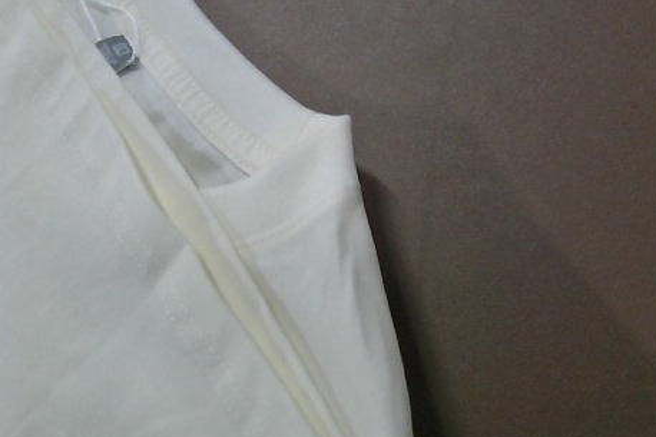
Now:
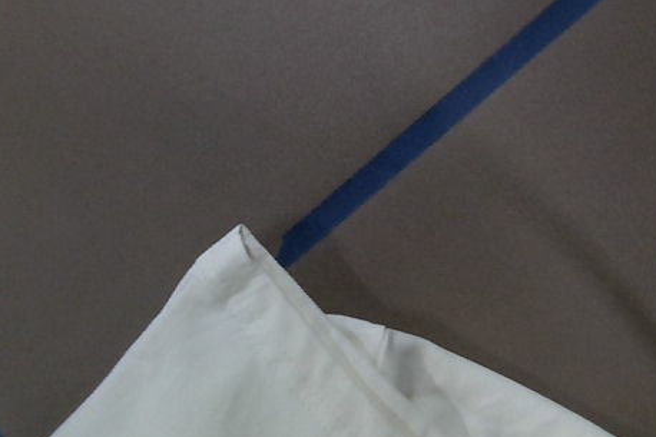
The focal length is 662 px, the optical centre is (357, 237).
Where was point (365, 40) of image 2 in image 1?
out of view
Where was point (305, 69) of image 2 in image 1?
out of view
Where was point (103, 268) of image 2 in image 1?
out of view
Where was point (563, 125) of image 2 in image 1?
out of view
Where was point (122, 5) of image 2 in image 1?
out of view
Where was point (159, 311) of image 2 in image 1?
out of view
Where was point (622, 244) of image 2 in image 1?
out of view
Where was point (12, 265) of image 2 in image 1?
out of view
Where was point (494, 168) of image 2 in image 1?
out of view
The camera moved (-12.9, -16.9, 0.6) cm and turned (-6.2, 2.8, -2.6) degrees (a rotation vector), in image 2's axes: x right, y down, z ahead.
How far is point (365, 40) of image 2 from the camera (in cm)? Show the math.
Match in image 1: out of view, so can't triangulate
Depth by eye ≈ 22.8 cm
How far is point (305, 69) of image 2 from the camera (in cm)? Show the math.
Match in image 1: out of view, so can't triangulate
Depth by eye ≈ 23.1 cm
